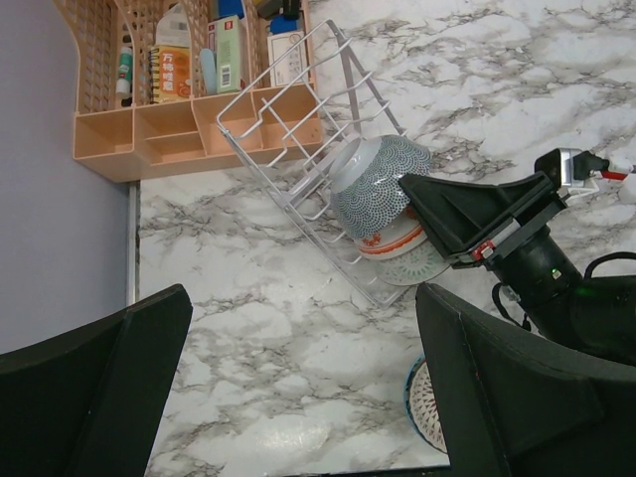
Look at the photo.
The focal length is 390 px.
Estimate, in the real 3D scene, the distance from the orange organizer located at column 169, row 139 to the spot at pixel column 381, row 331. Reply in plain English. In the real scene, the orange organizer located at column 169, row 139 and the spot at pixel column 381, row 331 are separated by 39.1 cm, point to point.
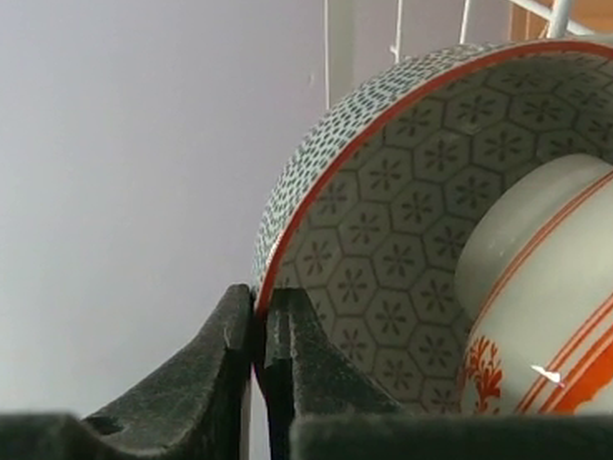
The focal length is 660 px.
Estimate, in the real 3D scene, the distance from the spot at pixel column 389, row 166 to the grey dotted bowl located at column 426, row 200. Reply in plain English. In the real scene, the spot at pixel column 389, row 166 and the grey dotted bowl located at column 426, row 200 are separated by 1.6 cm, point to point.
